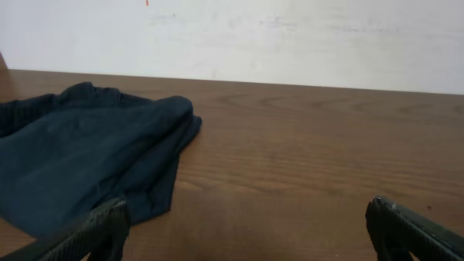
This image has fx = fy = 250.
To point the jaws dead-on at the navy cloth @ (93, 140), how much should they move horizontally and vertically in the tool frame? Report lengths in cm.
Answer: left 19 cm, down 8 cm
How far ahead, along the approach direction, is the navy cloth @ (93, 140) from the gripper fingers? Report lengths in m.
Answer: ~0.19 m
